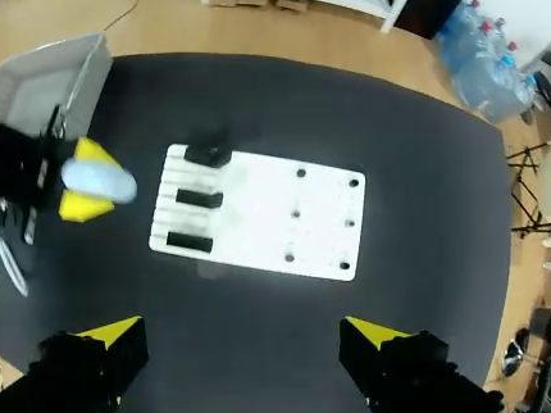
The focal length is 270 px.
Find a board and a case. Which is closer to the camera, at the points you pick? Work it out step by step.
Board: pixel (268, 221), depth ≈ 37.1 cm
Case: pixel (113, 185), depth ≈ 16.8 cm
Comparison: 16.8 < 37.1
Answer: case
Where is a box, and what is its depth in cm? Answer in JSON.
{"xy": [54, 78], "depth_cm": 40.2}
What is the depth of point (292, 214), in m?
0.37
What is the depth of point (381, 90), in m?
0.40
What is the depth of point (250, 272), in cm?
37.2
